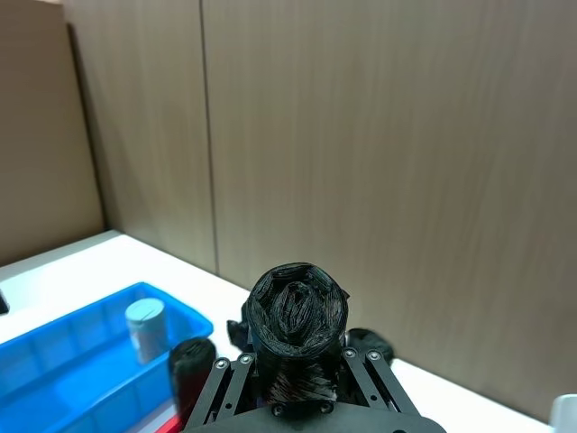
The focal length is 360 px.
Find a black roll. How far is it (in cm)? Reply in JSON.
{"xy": [297, 308], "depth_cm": 13.1}
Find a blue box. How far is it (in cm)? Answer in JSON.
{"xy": [73, 378], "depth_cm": 47.3}
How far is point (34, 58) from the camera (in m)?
0.719
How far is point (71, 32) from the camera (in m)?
0.764
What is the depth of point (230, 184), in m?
0.629
